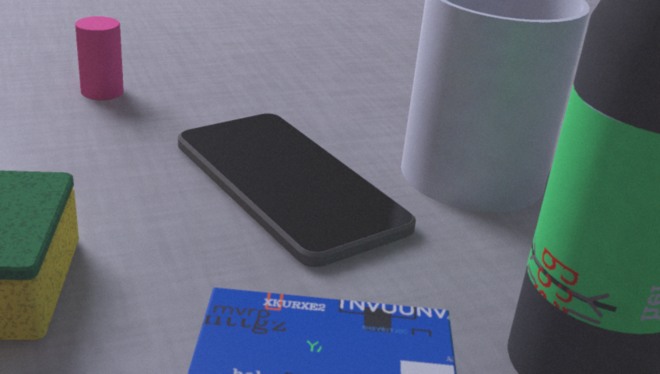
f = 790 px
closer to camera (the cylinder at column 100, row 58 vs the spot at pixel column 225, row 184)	the spot at pixel column 225, row 184
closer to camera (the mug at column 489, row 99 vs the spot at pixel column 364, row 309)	the spot at pixel column 364, row 309
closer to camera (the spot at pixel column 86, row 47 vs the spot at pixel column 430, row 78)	the spot at pixel column 430, row 78
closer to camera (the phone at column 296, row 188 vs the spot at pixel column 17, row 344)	the spot at pixel column 17, row 344
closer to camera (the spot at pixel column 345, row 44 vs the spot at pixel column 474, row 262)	the spot at pixel column 474, row 262
